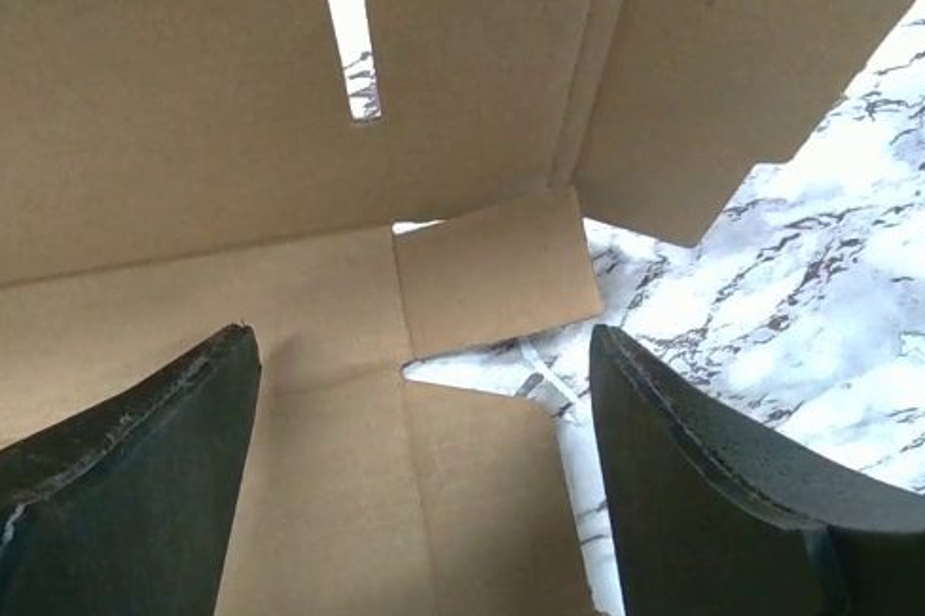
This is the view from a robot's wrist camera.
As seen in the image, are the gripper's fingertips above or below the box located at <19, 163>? In the image, the gripper's fingertips are below the box located at <19, 163>.
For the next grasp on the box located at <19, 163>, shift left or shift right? Hmm, left.
